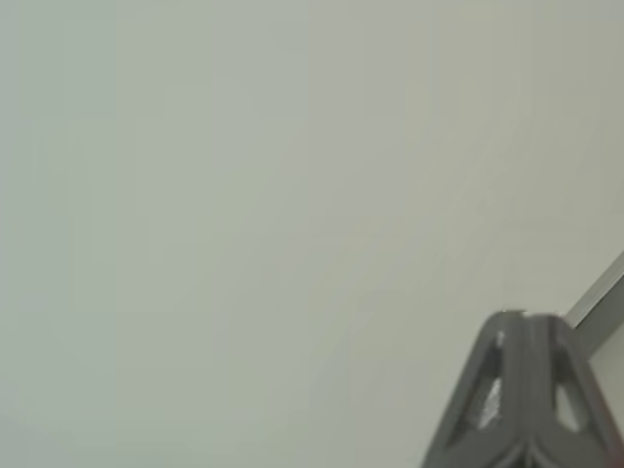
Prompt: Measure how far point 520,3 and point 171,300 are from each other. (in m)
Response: 0.418 m.

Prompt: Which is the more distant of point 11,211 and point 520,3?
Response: Point 11,211.

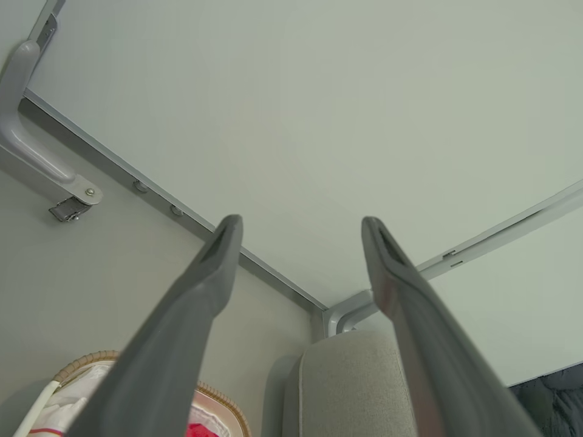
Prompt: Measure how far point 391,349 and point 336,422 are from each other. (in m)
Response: 0.169 m.

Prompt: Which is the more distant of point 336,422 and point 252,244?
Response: Point 252,244.

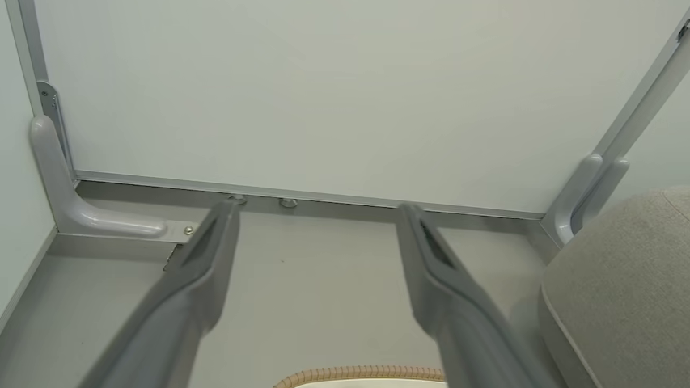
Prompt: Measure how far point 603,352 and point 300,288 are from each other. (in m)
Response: 0.429 m.

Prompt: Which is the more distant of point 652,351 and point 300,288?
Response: Point 300,288.

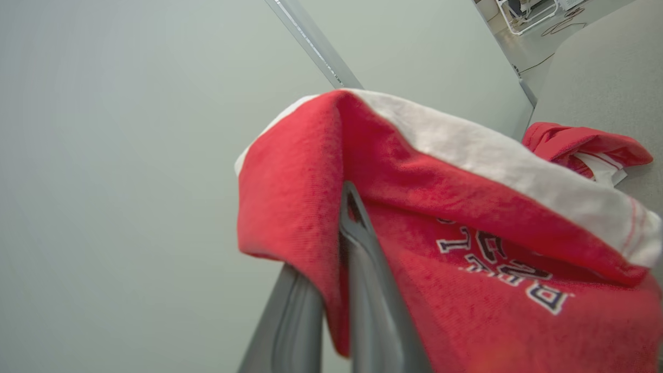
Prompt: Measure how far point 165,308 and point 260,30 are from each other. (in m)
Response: 0.589 m.

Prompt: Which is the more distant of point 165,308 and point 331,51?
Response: Point 331,51.

